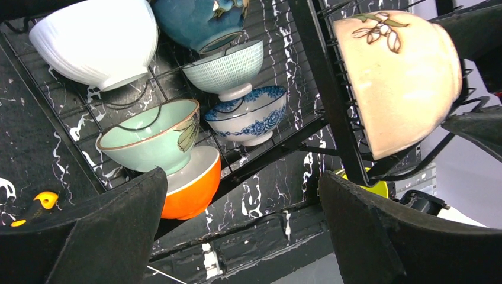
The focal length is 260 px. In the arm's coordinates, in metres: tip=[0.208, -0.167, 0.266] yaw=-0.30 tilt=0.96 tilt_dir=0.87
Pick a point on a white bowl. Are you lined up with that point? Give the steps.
White bowl: pixel (95, 38)
Going straight down, the gripper lands at: (178, 158)
Offset right in the image ≈ -0.077 m
Offset up in the image ≈ 0.113 m
Image right, in the arm's axes = (cos(yaw), sin(yaw)) = (cos(-0.30), sin(-0.30)) = (0.955, -0.296)
Image up, in the arm's axes = (-sin(yaw), cos(yaw)) = (0.296, 0.955)
Move = offset right × image right + offset up × image up = -0.077 × (0.955, -0.296) + 0.113 × (0.296, 0.955) = (-0.040, 0.131) m
Target = tip + move = (0.208, -0.167) + (-0.040, 0.131) = (0.168, -0.036) m
Length of the move = √((-0.040)² + 0.131²) = 0.137 m
Lined up (within 0.02 m)? 0.137 ≥ 0.02, so no
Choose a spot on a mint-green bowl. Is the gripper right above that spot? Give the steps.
Mint-green bowl: pixel (157, 146)
Going straight down, the gripper lands at: (178, 158)
Offset right in the image ≈ -0.023 m
Offset up in the image ≈ 0.013 m
Image right, in the arm's axes = (cos(yaw), sin(yaw)) = (cos(-0.30), sin(-0.30)) = (0.955, -0.296)
Image up, in the arm's axes = (-sin(yaw), cos(yaw)) = (0.296, 0.955)
Move = offset right × image right + offset up × image up = -0.023 × (0.955, -0.296) + 0.013 × (0.296, 0.955) = (-0.018, 0.019) m
Target = tip + move = (0.208, -0.167) + (-0.018, 0.019) = (0.190, -0.148) m
Length of the move = √((-0.018)² + 0.019²) = 0.026 m
Lined up (within 0.02 m)? 0.026 ≥ 0.02, so no
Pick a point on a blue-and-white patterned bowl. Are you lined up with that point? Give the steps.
Blue-and-white patterned bowl: pixel (244, 118)
Going straight down, the gripper lands at: (178, 158)
Offset right in the image ≈ 0.077 m
Offset up in the image ≈ 0.045 m
Image right, in the arm's axes = (cos(yaw), sin(yaw)) = (cos(-0.30), sin(-0.30)) = (0.955, -0.296)
Image up, in the arm's axes = (-sin(yaw), cos(yaw)) = (0.296, 0.955)
Move = offset right × image right + offset up × image up = 0.077 × (0.955, -0.296) + 0.045 × (0.296, 0.955) = (0.087, 0.020) m
Target = tip + move = (0.208, -0.167) + (0.087, 0.020) = (0.295, -0.147) m
Length of the move = √(0.087² + 0.020²) = 0.089 m
Lined up (within 0.02 m)? 0.089 ≥ 0.02, so no
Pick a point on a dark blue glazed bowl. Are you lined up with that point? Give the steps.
Dark blue glazed bowl: pixel (203, 23)
Going straight down, the gripper lands at: (178, 158)
Offset right in the image ≈ 0.026 m
Offset up in the image ≈ 0.146 m
Image right, in the arm's axes = (cos(yaw), sin(yaw)) = (cos(-0.30), sin(-0.30)) = (0.955, -0.296)
Image up, in the arm's axes = (-sin(yaw), cos(yaw)) = (0.296, 0.955)
Move = offset right × image right + offset up × image up = 0.026 × (0.955, -0.296) + 0.146 × (0.296, 0.955) = (0.068, 0.132) m
Target = tip + move = (0.208, -0.167) + (0.068, 0.132) = (0.276, -0.035) m
Length of the move = √(0.068² + 0.132²) = 0.148 m
Lined up (within 0.02 m)? 0.148 ≥ 0.02, so no
